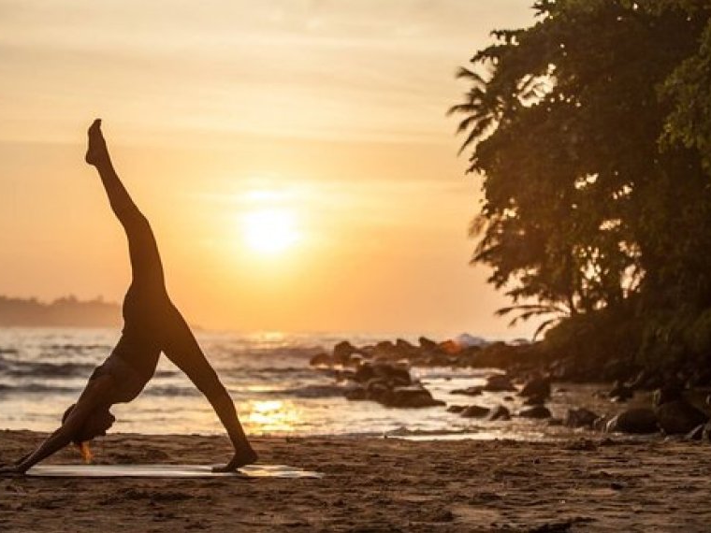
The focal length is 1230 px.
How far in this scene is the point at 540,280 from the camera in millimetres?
53124

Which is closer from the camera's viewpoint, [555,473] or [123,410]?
[555,473]

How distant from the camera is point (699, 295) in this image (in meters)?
31.1

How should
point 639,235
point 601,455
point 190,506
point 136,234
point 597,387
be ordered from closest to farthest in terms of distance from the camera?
point 190,506 < point 136,234 < point 601,455 < point 639,235 < point 597,387

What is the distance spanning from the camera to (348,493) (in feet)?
28.0

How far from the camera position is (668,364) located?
32.4 m

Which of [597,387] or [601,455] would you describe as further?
[597,387]

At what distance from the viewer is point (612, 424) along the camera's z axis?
18.3 meters

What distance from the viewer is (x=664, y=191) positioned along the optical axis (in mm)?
24774

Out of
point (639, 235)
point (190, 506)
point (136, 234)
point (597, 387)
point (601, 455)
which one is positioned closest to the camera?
point (190, 506)

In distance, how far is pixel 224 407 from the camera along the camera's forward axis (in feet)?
31.9

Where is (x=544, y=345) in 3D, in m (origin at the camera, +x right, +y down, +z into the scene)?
(7.77, 3.26, 50.87)

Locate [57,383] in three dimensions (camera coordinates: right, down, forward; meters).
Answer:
(-10.55, 4.16, 43.65)

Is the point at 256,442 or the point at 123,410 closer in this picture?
the point at 256,442

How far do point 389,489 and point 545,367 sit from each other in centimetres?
3909

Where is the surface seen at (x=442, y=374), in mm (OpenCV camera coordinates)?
(3881, 4795, 54765)

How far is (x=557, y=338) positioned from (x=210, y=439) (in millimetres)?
35147

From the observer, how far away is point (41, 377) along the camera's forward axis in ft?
159

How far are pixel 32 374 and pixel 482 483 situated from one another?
43658 millimetres

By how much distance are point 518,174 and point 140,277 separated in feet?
62.7

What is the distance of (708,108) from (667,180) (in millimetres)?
5636

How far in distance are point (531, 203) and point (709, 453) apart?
671 inches

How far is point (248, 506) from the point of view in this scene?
25.6ft
